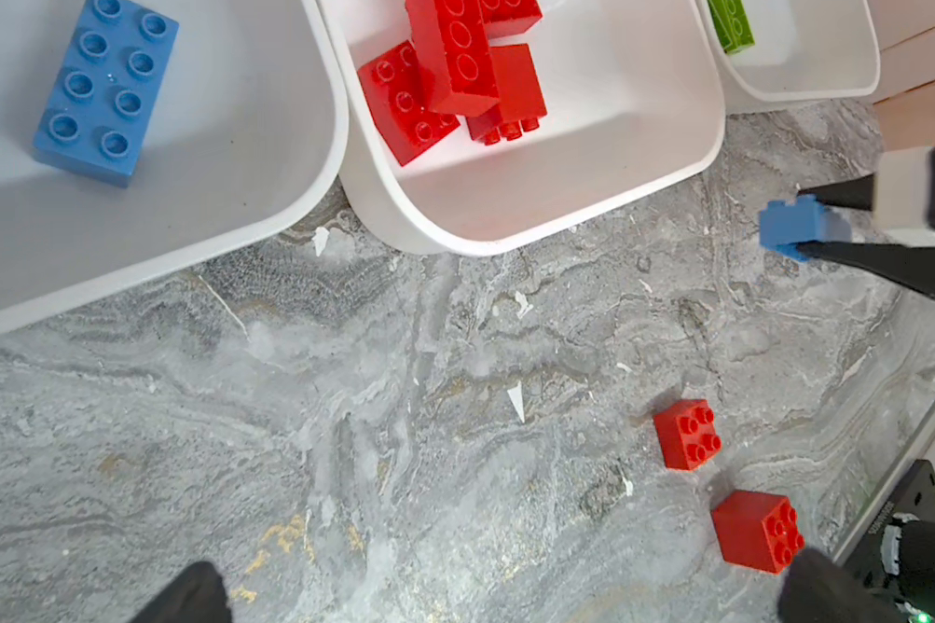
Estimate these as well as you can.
Give the sideways, vertical and forward/back distances from the fingertips to the blue brick at (121,48). (in centimeters)
14.5 left, 3.8 up, 17.8 forward
Give the along-axis distance from the fingertip plane to the small square red plastic brick at (755,519). (in centimeters)
19.9
If I wanted my jaws lined up with the small square red plastic brick at (755,519), how far would I slide sideways, in centimeters?
15.1 right
In the approach direction, what's the distance between the fingertips and the red lego at (413,130), in centimeters?
22.7
The gripper needs to line up with the red lego at (413,130); what side-to-side move does that take, in centimeters?
4.4 left
